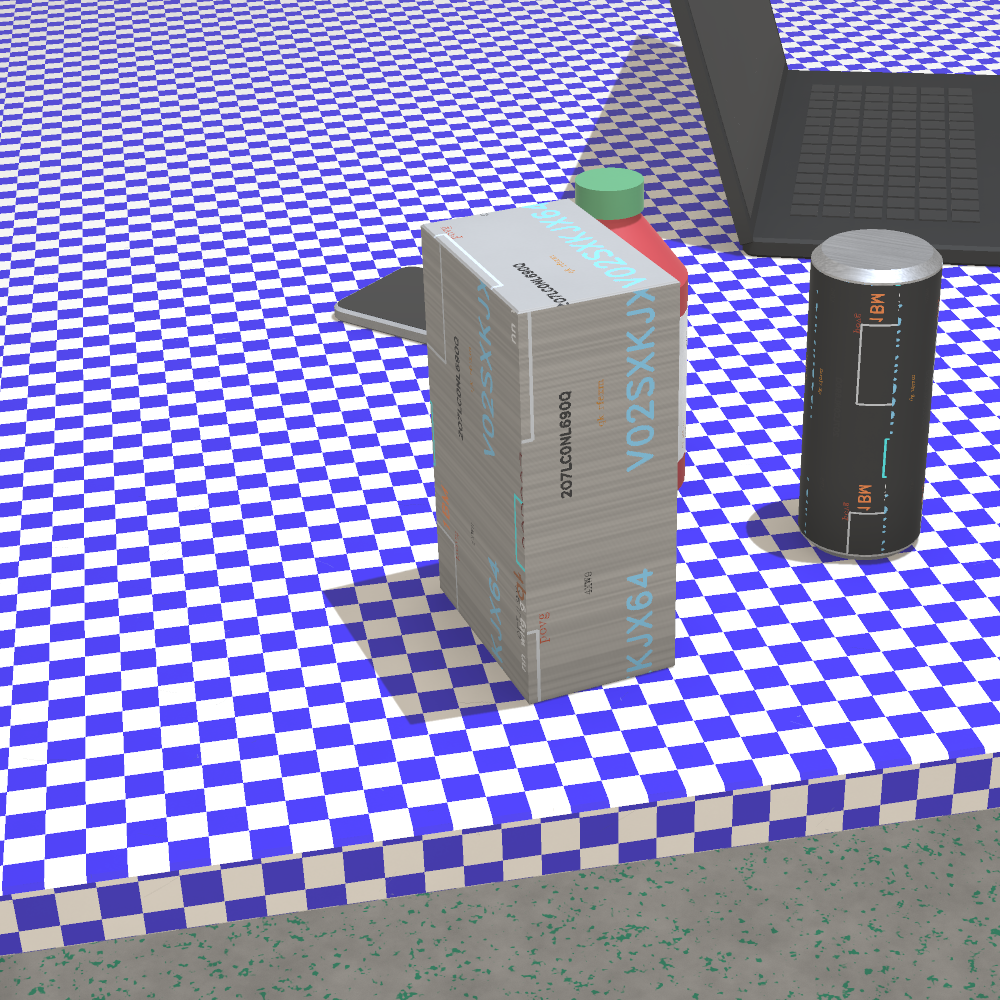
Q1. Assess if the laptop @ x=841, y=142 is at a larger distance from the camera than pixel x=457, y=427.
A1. yes

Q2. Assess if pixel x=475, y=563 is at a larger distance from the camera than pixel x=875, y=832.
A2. no

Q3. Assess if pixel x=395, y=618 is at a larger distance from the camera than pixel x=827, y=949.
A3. no

